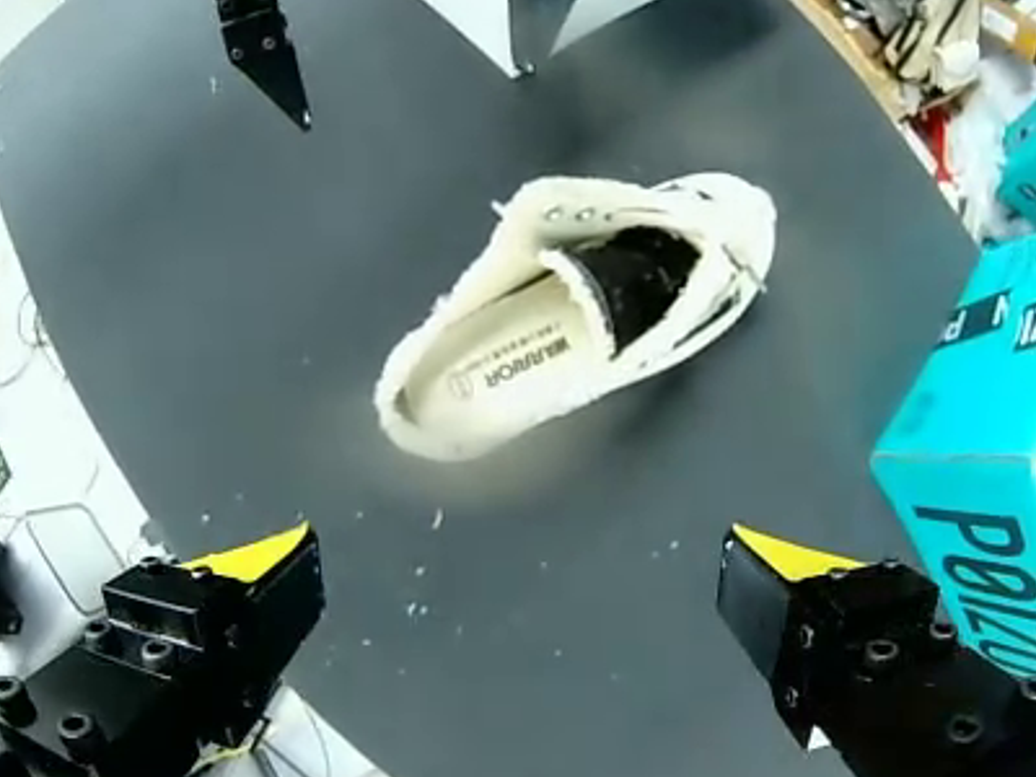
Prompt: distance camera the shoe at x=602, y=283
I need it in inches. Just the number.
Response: 9.8

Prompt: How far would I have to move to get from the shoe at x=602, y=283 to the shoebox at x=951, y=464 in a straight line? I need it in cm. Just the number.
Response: 26.2

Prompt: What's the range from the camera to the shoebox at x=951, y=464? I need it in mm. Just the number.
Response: 267

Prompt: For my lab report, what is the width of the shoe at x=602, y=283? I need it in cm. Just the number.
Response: 9.9

